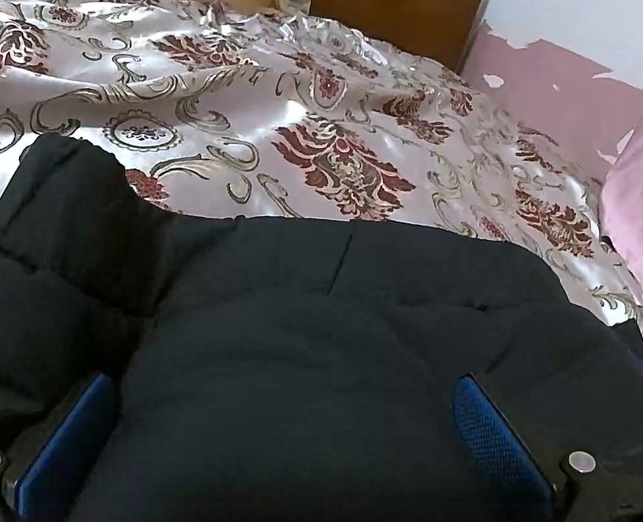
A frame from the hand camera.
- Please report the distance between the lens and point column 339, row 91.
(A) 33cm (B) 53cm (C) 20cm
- (B)
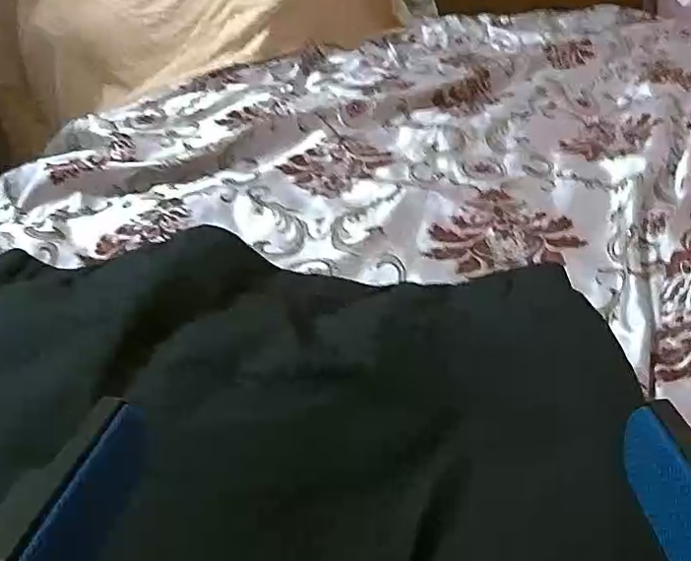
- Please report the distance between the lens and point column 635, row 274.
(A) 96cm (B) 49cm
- (B)
